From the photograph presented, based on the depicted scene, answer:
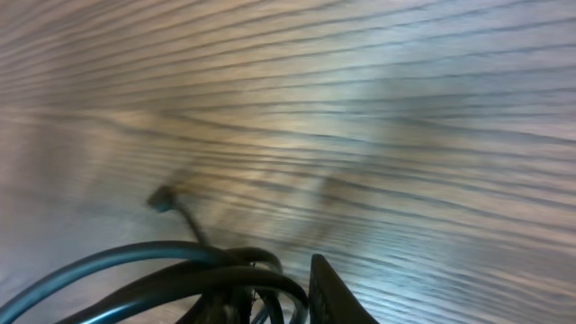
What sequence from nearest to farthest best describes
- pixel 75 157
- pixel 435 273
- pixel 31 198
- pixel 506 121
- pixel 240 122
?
pixel 506 121, pixel 435 273, pixel 240 122, pixel 75 157, pixel 31 198

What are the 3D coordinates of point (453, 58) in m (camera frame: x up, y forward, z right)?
(0.044, 0.125, 0.072)

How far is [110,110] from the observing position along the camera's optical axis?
0.20 meters

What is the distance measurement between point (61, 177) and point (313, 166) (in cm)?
21.4

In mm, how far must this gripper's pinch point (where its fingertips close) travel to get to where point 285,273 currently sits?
85

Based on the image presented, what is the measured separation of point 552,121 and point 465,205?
0.05 m

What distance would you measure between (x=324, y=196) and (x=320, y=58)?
0.07 meters

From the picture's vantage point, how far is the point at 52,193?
0.24m

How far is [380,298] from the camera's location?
0.15 meters

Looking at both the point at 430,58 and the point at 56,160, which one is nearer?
the point at 430,58

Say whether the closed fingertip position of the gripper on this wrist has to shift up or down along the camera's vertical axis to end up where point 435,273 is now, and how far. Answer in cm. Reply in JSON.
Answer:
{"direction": "down", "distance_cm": 2.1}

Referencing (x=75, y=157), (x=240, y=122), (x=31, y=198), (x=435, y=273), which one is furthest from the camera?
(x=31, y=198)

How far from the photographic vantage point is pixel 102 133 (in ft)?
0.69

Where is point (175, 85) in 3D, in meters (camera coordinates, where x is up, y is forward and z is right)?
(0.046, 0.180, -0.068)

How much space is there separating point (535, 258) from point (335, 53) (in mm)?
129

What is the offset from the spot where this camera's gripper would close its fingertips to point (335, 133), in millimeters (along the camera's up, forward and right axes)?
(49, 54, 26)

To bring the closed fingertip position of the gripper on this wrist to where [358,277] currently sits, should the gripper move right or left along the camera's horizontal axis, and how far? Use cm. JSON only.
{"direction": "right", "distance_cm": 4.0}

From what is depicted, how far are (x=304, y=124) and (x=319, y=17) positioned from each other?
53 millimetres

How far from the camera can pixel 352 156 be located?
14.8 cm

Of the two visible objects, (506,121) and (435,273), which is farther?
(435,273)

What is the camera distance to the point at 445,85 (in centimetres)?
12.8

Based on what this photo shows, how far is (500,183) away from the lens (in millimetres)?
126

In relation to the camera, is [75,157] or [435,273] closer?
[435,273]

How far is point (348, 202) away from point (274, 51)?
3.48 inches

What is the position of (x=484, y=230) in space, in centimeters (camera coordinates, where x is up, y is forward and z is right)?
(-3.2, 13.2, 9.1)

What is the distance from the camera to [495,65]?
0.12 metres

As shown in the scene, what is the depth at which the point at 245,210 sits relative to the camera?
17.6 cm
